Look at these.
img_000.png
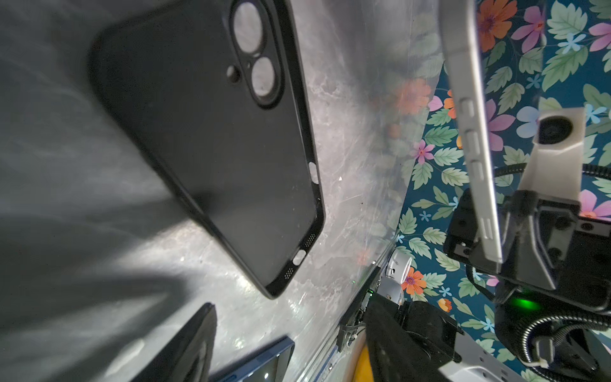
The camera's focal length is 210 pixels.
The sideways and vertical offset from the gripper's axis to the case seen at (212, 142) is 3.2 centimetres left and 6.6 centimetres up.
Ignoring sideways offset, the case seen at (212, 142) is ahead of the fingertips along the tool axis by 2.6 centimetres.
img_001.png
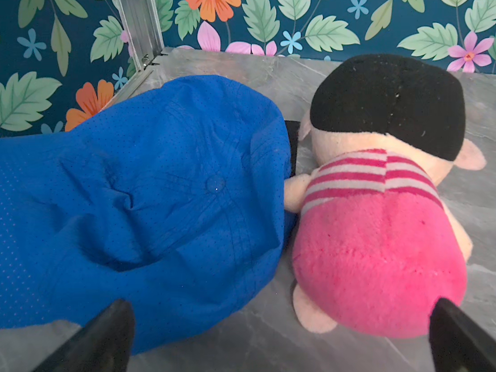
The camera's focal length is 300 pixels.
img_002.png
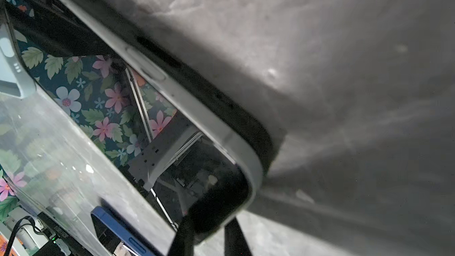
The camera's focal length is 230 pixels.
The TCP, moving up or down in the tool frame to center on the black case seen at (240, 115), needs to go 4.9 centimetres up.
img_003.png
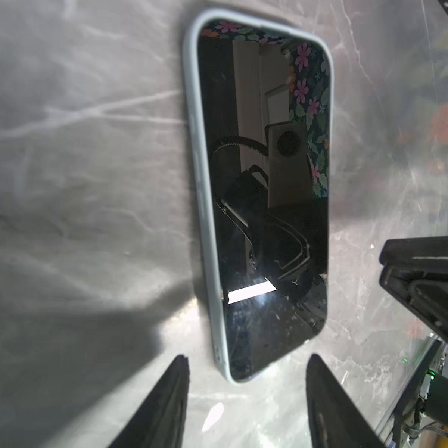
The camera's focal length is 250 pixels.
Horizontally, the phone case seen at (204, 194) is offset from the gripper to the left.
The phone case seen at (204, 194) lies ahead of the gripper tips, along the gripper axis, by 3.5 centimetres.
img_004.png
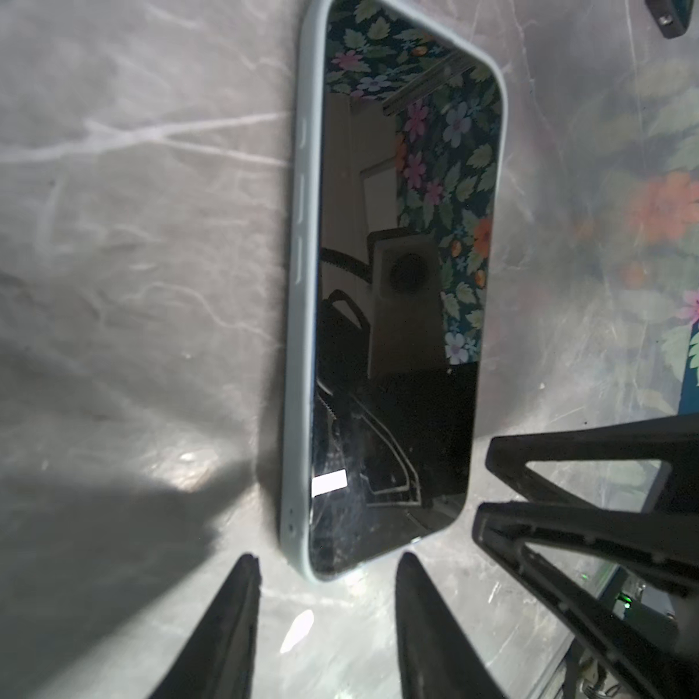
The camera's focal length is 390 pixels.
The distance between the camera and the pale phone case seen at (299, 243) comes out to 10.2 centimetres.
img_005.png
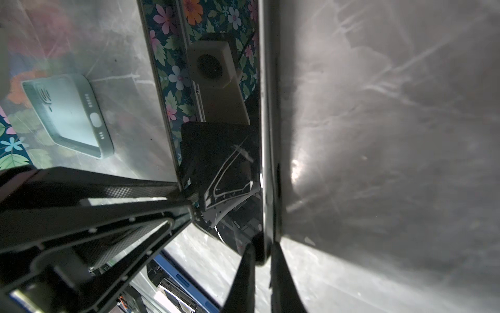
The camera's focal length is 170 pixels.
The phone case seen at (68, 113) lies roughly 25.1 centimetres from the fingertips.
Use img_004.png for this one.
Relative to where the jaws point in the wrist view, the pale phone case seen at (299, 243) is 6.6 centimetres up.
